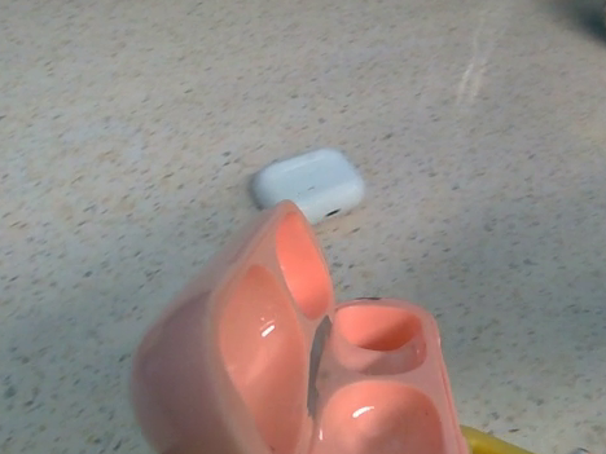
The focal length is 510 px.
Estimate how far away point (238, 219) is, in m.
0.28
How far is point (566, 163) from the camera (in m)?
0.36
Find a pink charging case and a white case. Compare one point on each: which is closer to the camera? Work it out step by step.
Pink charging case: pixel (267, 384), depth ~ 6.1 cm
White case: pixel (321, 181), depth ~ 27.8 cm
Depths: 6.1 < 27.8
Closer to the camera: pink charging case
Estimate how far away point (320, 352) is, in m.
0.08
